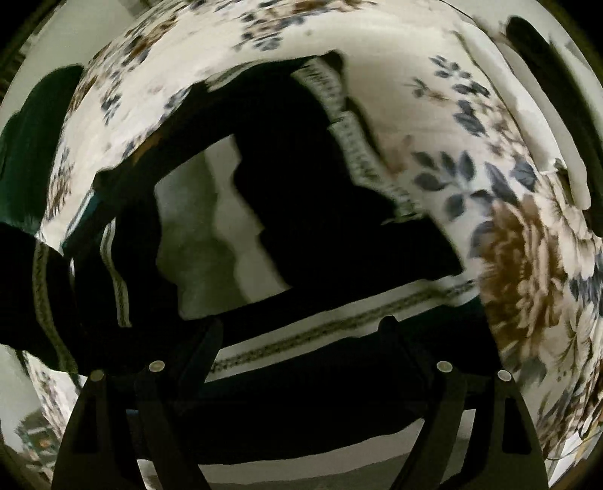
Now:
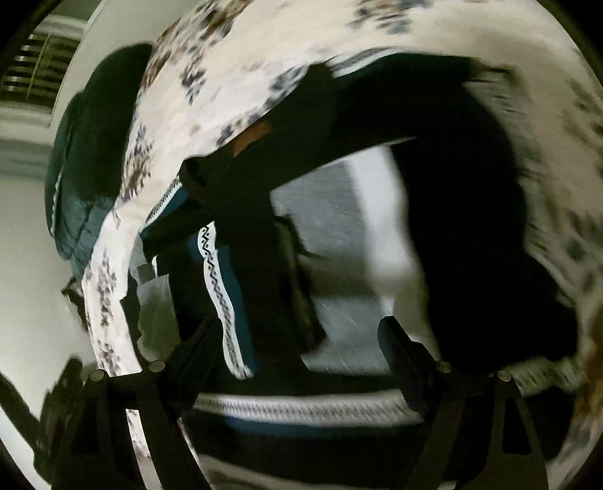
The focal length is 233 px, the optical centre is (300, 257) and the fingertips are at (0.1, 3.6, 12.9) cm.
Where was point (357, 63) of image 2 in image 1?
[227, 78]
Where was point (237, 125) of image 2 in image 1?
[138, 140]
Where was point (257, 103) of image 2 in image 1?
[155, 120]
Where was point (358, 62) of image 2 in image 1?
[228, 77]
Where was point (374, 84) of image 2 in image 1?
[237, 92]
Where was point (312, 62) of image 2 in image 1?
[196, 82]
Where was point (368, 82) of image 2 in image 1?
[233, 92]
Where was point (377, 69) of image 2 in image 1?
[239, 80]
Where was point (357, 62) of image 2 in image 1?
[227, 77]
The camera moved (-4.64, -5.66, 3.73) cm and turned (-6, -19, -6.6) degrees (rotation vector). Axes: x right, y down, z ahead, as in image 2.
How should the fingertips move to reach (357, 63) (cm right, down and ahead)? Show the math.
In image 1: (227, 78)
Lens distortion: too large to triangulate
Depth ≈ 15.8 cm
Right of the camera ≈ 5.4 cm
Down from the camera ≈ -18.4 cm
Offset = (right, down, depth) - fingertips = (5.4, -18.4, 15.8) - (0.1, 3.6, 12.9) = (5.3, -22.0, 2.9) cm
Is that point where the fingertips would close? no
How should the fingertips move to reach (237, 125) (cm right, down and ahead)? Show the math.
In image 1: (138, 140)
Lens distortion: too large to triangulate
Depth ≈ 24.6 cm
Right of the camera ≈ -7.7 cm
Down from the camera ≈ -16.2 cm
Offset = (right, down, depth) - fingertips = (-7.7, -16.2, 24.6) - (0.1, 3.6, 12.9) = (-7.8, -19.8, 11.7) cm
Is that point where the fingertips would close? no
